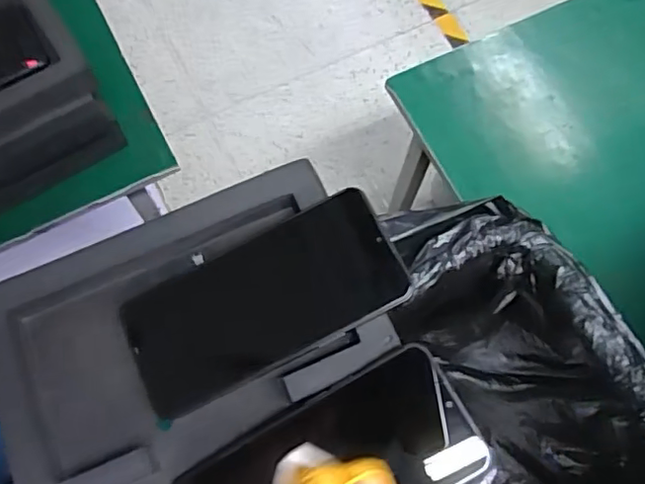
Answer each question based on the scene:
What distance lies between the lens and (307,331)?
330 mm

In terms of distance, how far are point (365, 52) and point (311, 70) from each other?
0.429ft

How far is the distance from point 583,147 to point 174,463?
0.570 metres

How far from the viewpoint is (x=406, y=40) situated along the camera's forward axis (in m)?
1.291

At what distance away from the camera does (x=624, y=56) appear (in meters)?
0.712

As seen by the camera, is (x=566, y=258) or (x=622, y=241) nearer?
(x=566, y=258)

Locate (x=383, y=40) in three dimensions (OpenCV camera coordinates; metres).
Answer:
(0.136, -0.447, 1.292)

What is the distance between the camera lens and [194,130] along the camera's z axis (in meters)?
1.210

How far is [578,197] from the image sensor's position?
698 millimetres

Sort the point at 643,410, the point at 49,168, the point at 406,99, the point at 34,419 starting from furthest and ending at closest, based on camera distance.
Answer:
the point at 406,99 > the point at 49,168 > the point at 643,410 > the point at 34,419

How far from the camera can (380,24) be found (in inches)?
51.25

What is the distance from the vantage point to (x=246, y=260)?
34.4cm

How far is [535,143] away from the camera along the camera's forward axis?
68.1 centimetres

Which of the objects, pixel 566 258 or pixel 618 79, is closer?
pixel 566 258

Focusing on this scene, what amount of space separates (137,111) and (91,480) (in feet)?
1.452

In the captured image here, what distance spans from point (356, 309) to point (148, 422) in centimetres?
13.8

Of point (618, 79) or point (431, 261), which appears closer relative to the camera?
point (431, 261)

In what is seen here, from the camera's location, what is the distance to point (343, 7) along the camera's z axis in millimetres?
1325

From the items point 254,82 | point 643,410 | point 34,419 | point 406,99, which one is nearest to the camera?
point 34,419

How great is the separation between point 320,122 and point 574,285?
2.625ft

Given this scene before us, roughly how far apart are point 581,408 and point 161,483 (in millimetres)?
433

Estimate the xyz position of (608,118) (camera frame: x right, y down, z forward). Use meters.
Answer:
(0.337, -0.146, 0.689)

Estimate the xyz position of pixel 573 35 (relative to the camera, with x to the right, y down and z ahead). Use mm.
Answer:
(308, -254, 719)
